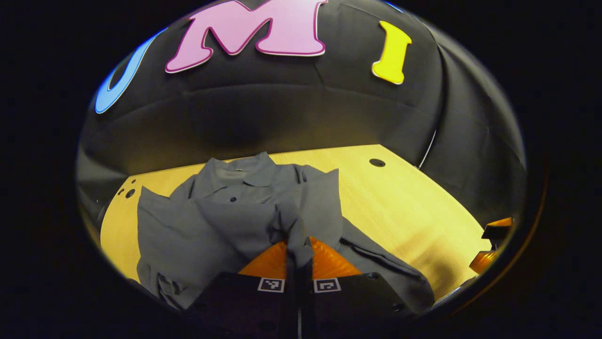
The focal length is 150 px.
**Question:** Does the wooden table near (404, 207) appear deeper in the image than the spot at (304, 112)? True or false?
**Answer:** false

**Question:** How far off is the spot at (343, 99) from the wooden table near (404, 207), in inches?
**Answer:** 13.9 inches

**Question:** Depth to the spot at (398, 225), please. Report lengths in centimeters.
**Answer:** 22.9 centimeters

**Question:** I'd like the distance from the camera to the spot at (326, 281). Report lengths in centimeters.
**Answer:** 6.4 centimeters

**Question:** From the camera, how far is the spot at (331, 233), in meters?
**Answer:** 0.210 meters

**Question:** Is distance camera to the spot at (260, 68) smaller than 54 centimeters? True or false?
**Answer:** true

